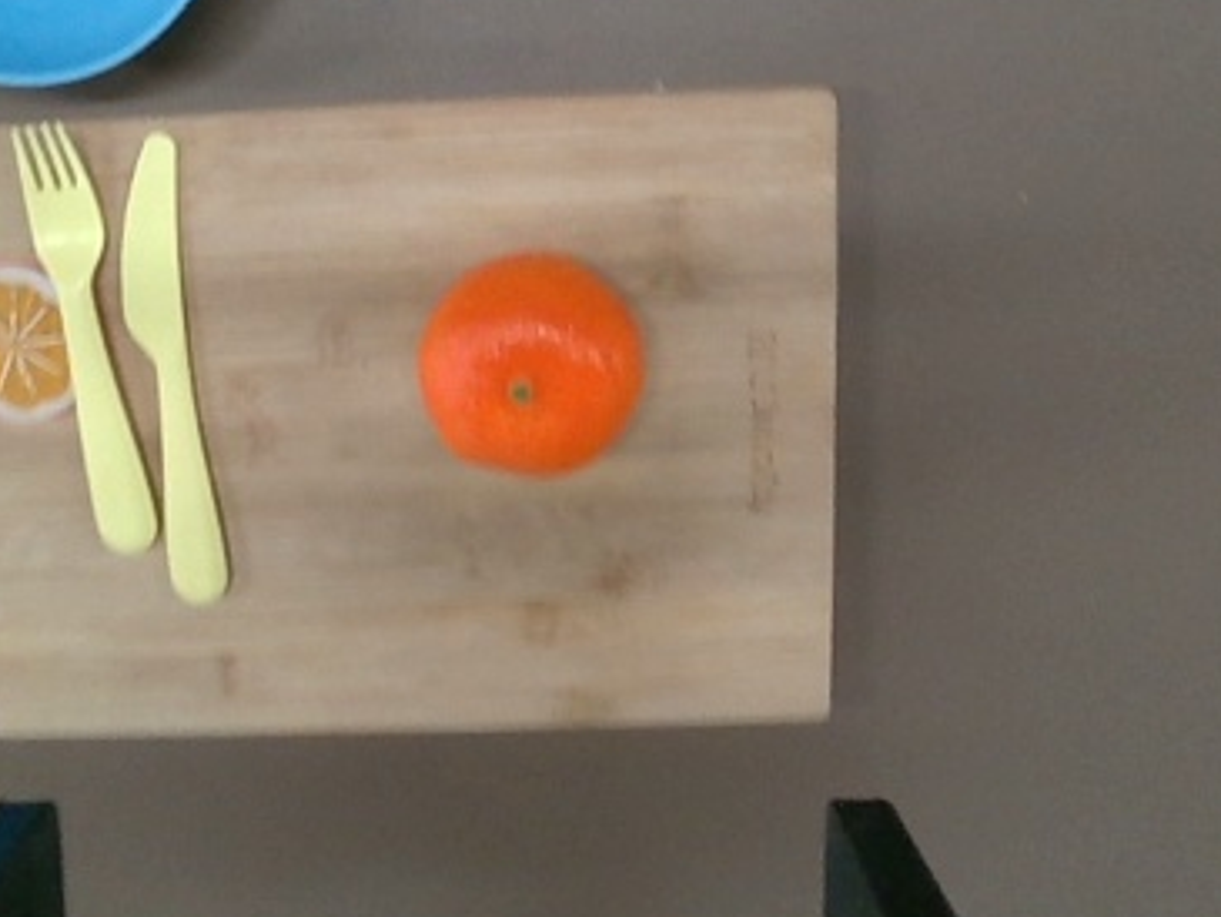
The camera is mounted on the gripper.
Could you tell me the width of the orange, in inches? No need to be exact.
3 inches.

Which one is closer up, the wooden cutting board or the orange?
The orange.

